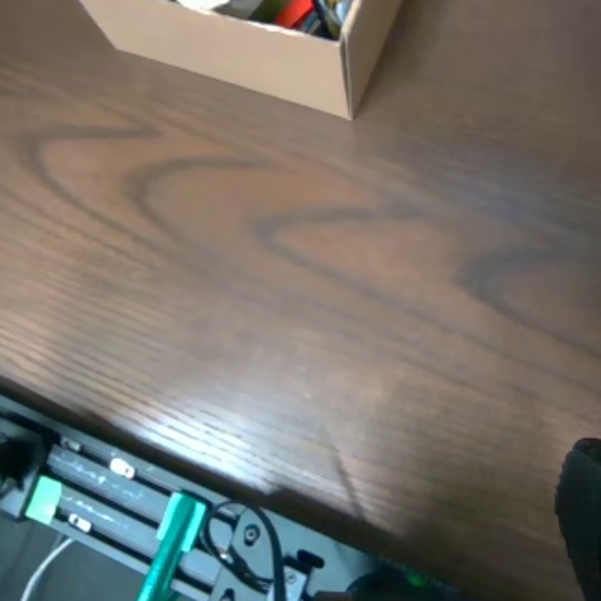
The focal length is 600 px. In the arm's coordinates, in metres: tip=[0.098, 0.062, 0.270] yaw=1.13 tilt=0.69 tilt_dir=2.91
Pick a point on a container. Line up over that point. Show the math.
Container: at (241, 32)
Where the gripper would land: (350, 434)
Offset right in the picture: about -0.053 m
Offset up in the picture: about 0.227 m
Picture right, in the arm's axes = (cos(yaw), sin(yaw)) = (cos(1.13), sin(1.13)) = (0.427, 0.904)
Picture up, in the arm's axes = (-sin(yaw), cos(yaw)) = (-0.904, 0.427)
Move = offset right * picture right + offset up * picture up = -0.053 * (0.427, 0.904) + 0.227 * (-0.904, 0.427) = (-0.228, 0.049) m
Goal = tip + move = (0.098, 0.062) + (-0.228, 0.049) = (-0.130, 0.111) m
Distance to move = sqrt((-0.228)^2 + 0.049^2) = 0.233 m
Lined up to begin with (within 0.02 m)? 0.233 >= 0.02, so no
